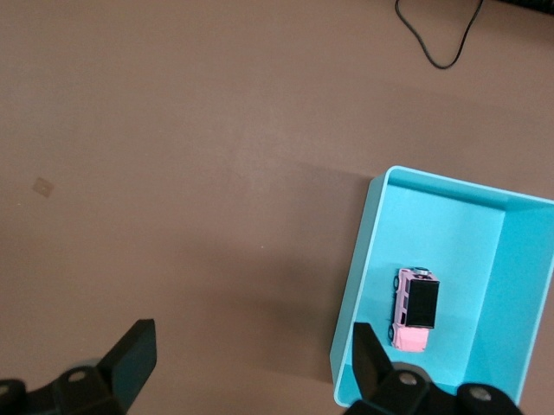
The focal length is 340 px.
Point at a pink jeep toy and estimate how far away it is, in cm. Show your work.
Position in the image: (416, 284)
Opposite edges: (409, 351), (418, 267)
Size in the image = sqrt((418 - 409)**2 + (351 - 267)**2) = 84 px
Actual size ~ 12.7 cm
Distance = focal length * actual size / size in the image = 340 * 12.7 / 84 = 51.4 cm
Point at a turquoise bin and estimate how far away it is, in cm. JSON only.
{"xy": [483, 238], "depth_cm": 52.7}
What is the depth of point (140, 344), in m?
0.133
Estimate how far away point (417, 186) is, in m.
0.495
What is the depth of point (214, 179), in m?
0.519
